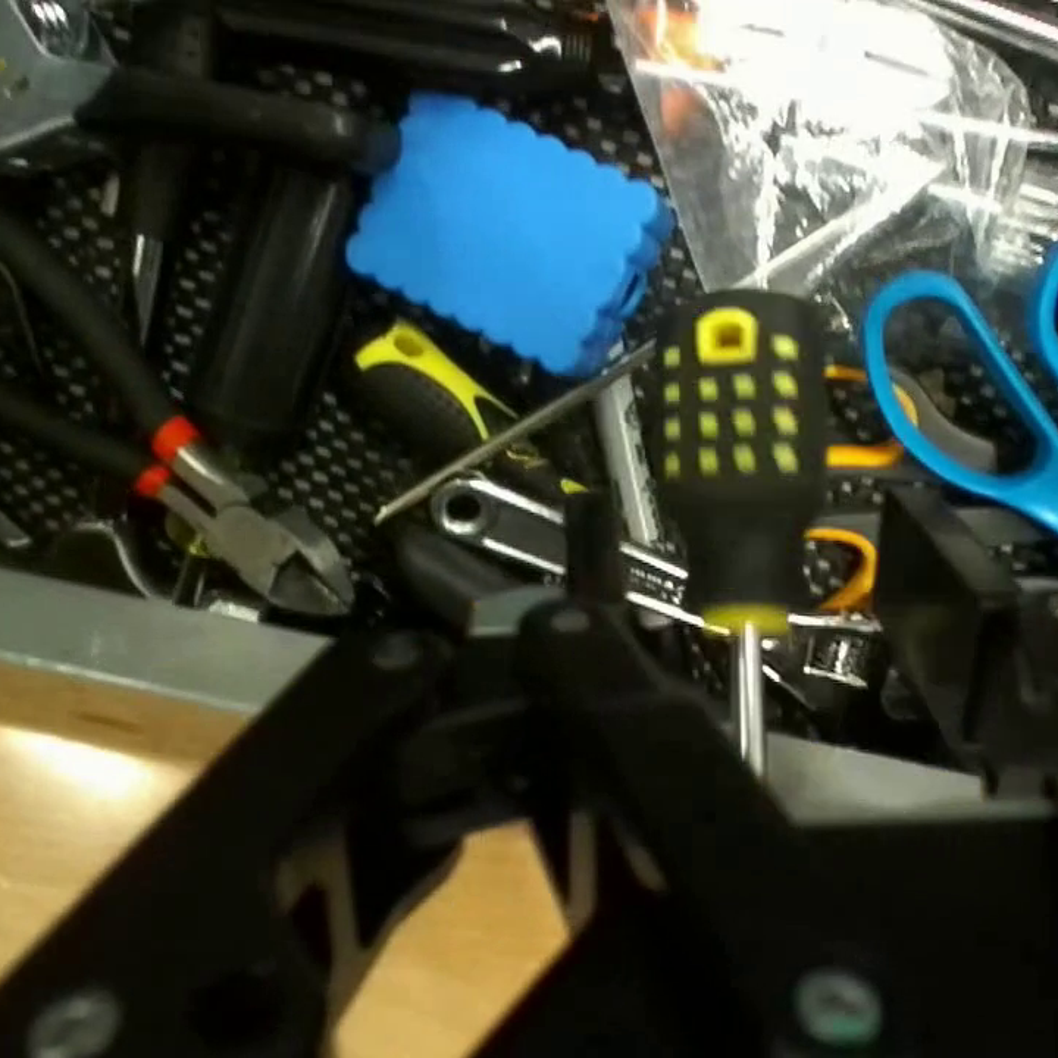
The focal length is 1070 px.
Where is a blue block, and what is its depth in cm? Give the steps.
Pixel: (510, 228)
Edge pixels: (461, 327), (555, 139)
Apparent size = √((555 - 461)² + (327 - 139)²) = 210 px
Physical size ≈ 4.7 cm
Depth = focal length × physical size / apparent size = 1070 × 4.7 / 210 = 23.9 cm
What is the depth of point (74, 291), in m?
0.26
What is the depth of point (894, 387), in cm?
27.0
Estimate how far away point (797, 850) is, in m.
0.08
